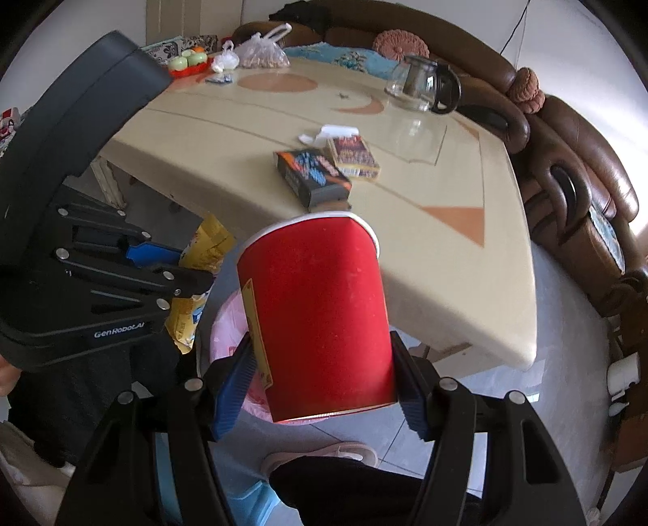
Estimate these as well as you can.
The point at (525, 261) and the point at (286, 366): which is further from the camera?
The point at (525, 261).

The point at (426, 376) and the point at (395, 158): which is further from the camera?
The point at (395, 158).

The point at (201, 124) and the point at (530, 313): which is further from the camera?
The point at (201, 124).

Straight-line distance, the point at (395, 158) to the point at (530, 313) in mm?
Just about 297 mm.

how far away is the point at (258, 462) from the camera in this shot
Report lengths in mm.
Somewhere near 463 mm.

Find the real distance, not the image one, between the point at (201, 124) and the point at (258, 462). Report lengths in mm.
That's roughly 728 mm.

